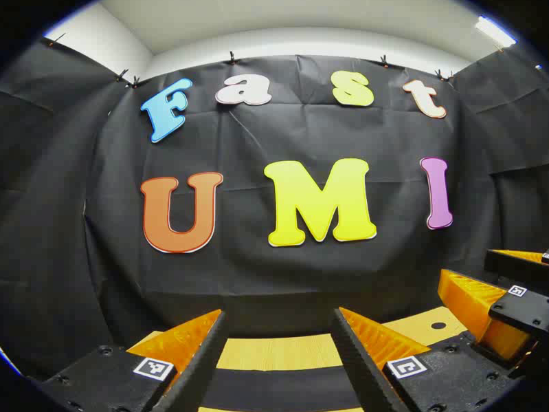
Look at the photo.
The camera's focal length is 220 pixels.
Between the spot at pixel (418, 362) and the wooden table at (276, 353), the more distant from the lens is the wooden table at (276, 353).
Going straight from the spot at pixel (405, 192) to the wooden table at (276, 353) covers 69 centimetres.
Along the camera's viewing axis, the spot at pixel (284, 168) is 67 centimetres out.
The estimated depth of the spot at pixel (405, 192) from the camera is 65 centimetres.
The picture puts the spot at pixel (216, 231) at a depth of 66 centimetres.
